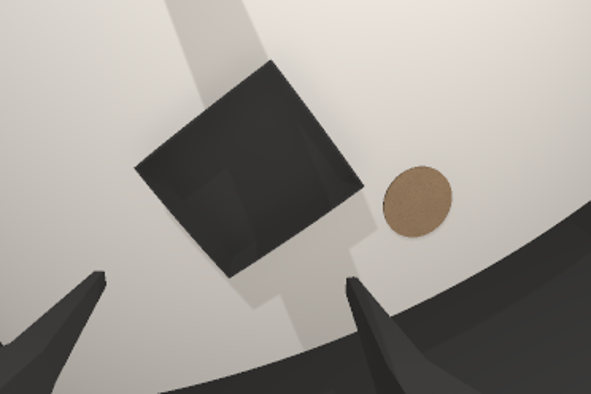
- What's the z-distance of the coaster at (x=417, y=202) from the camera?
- approximately 426 millimeters
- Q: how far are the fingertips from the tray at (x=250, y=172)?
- approximately 299 millimeters
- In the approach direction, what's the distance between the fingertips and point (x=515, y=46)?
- approximately 291 millimeters
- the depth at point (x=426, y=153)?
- approximately 418 millimeters
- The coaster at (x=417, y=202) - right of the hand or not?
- yes
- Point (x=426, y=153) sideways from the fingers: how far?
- right: 202 millimeters
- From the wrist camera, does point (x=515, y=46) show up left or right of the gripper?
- right
